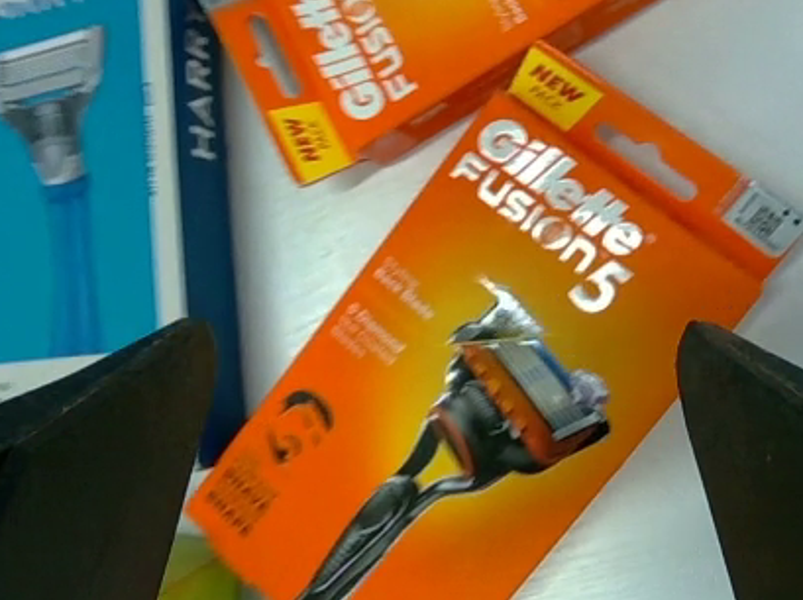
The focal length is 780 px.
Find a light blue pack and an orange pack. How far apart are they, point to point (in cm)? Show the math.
Light blue pack: pixel (77, 216), depth ≈ 26.9 cm
Orange pack: pixel (491, 367), depth ≈ 23.4 cm
Offset in the image plane ≈ 15.0 cm
Depth offset = 26.9 - 23.4 = 3.5 cm
Distance = sqrt(offset in the image plane^2 + depth offset^2) = sqrt(15.0^2 + 3.5^2) = 15.4 cm
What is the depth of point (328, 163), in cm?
26.0
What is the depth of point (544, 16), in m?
0.239
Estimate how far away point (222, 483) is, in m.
0.253
